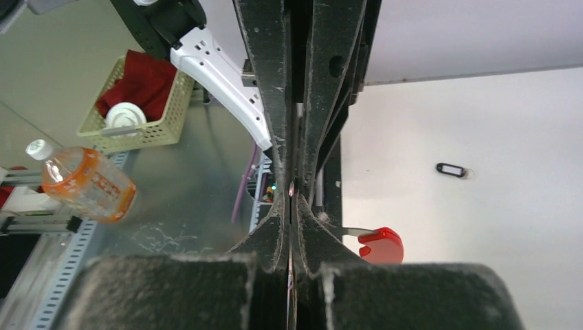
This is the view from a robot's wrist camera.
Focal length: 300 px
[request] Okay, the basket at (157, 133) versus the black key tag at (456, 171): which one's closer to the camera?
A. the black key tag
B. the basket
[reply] A
